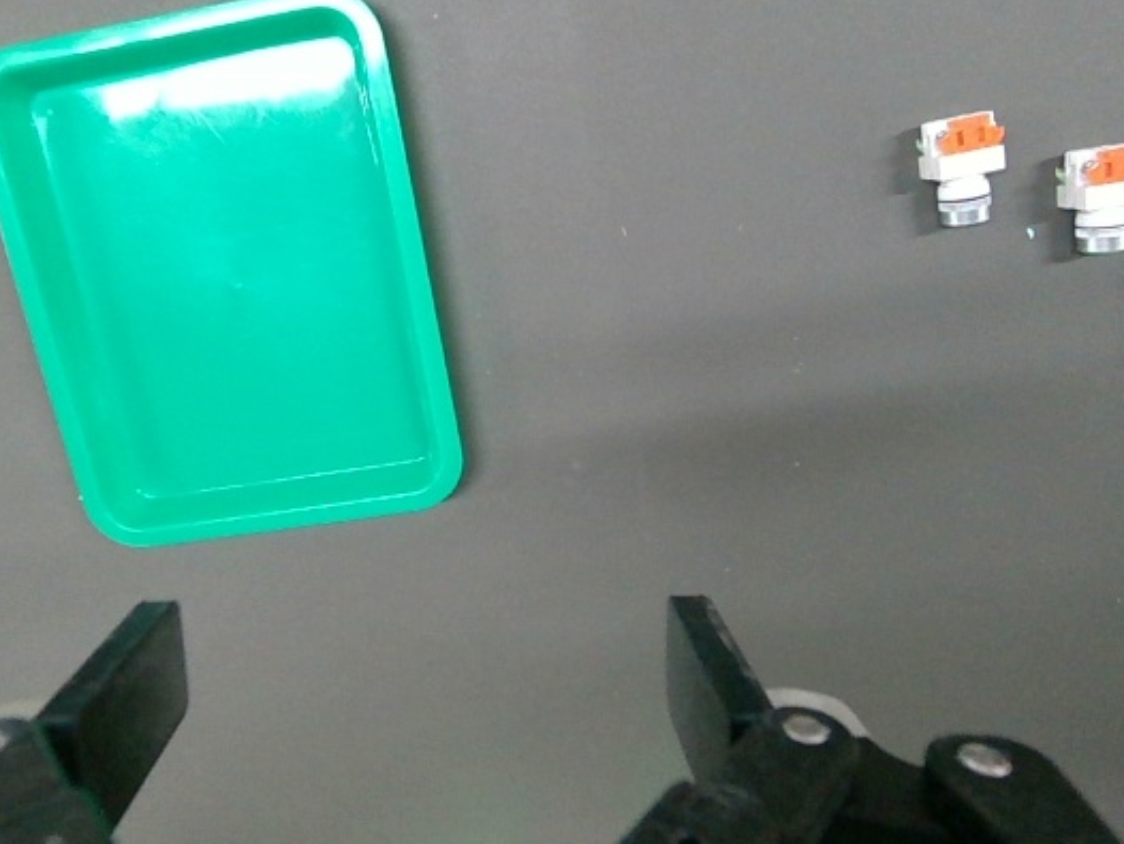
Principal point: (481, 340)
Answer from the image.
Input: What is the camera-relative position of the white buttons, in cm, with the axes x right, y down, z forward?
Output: (28.1, -10.1, 47.9)
